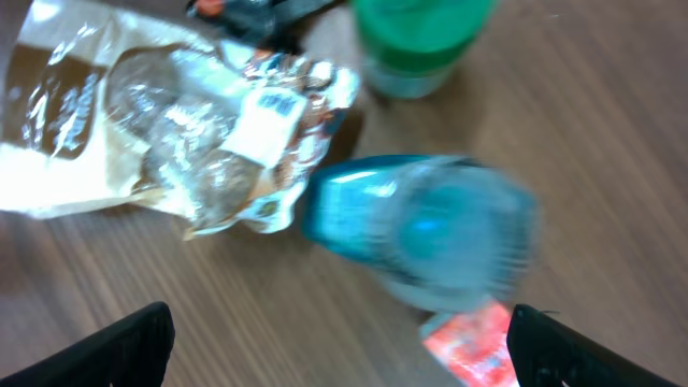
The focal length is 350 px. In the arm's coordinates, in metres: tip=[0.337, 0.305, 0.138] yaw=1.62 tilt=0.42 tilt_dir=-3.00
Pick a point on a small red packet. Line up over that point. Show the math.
Small red packet: pixel (472, 344)
Spot straight below the gripper: (350, 240)
Gap right in the image: about 0.074 m
Gap up in the image: about -0.055 m
Image right, in the arm's axes = (cos(yaw), sin(yaw)) = (cos(1.62), sin(1.62)) = (-0.049, 0.999)
Image up, in the arm's axes = (-sin(yaw), cos(yaw)) = (-0.999, -0.049)
Move = gap right * image right + gap up * image up = 0.074 * (-0.049, 0.999) + (-0.055) * (-0.999, -0.049) = (0.051, 0.077) m
Goal = tip + move = (0.337, 0.305) + (0.051, 0.077) = (0.388, 0.382) m
Distance to move = sqrt(0.051^2 + 0.077^2) = 0.092 m
Lined up to begin with (within 0.02 m)? 0.092 >= 0.02, so no
